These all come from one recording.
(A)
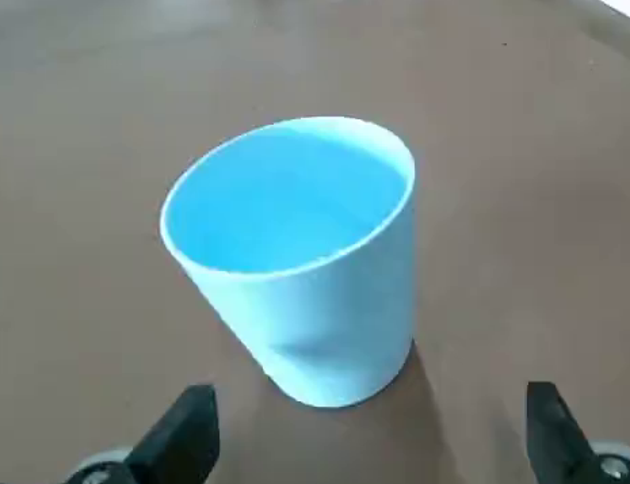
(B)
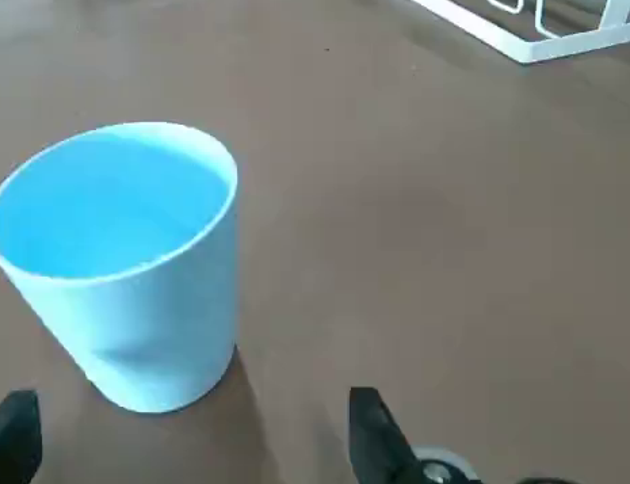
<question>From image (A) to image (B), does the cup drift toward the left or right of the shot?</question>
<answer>left</answer>
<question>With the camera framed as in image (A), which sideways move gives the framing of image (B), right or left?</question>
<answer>right</answer>
